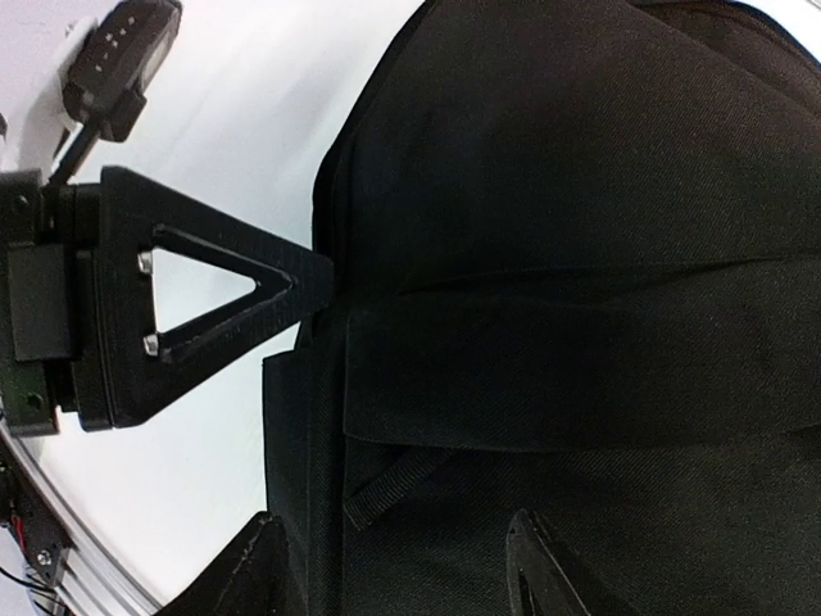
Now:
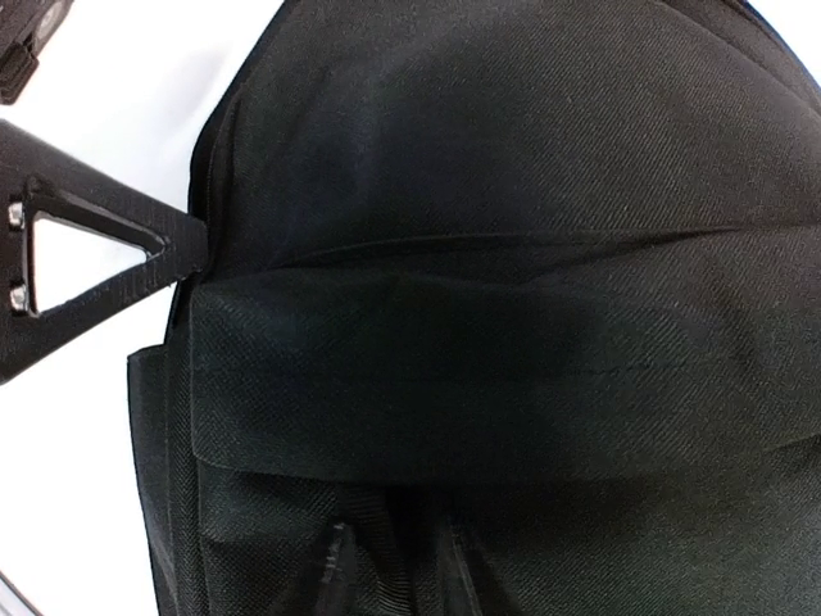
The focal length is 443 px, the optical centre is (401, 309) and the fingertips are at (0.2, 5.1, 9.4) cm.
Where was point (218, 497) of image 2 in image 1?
[362, 466]
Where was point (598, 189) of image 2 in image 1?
[657, 227]
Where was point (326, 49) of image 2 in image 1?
[429, 97]
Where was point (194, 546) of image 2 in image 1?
[330, 511]
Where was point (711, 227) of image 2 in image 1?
[746, 258]
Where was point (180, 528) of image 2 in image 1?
[317, 498]
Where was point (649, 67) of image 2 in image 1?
[703, 117]
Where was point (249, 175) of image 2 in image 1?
[371, 204]
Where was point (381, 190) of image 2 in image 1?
[488, 227]
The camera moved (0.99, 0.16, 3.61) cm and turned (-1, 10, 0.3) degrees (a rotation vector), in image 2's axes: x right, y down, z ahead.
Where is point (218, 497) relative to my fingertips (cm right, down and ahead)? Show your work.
In image 1: (362, 466)
Lens distortion: too large to triangulate
Depth: about 9.8 cm
Right of the camera: about -4.6 cm
Down from the camera: about 4.7 cm
Offset = (right, down, depth) - fingertips = (-4.6, 4.7, 9.8) - (0.2, 5.1, 9.4) = (-4.8, -0.4, 0.4) cm
Between the fingers? maybe
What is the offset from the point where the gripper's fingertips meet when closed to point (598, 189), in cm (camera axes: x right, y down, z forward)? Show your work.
In image 1: (657, 227)
Lens distortion: significant, but it mostly cancels in the depth
With the camera's turn undone = (657, 227) rotated by (1, -10, -0.3) degrees = (563, 225)
Disparity in y = 225 - 189 = 36 px
Pixels from centre = 225 - 309 = -84 px
Depth = (focal length * move down - pixels from centre * move ahead) / disparity = (443 * 0.16 - (-84) * 3.61) / 36 = (70.88 - (-303.24)) / 36 = 374.12 / 36 = 10.4 cm
Right of the camera: about 5.1 cm
Down from the camera: about -3.1 cm
Offset = (right, down, depth) - fingertips = (5.1, -3.1, 10.4) - (0.2, 5.1, 9.4) = (4.9, -8.2, 1.0) cm
Between the fingers? no
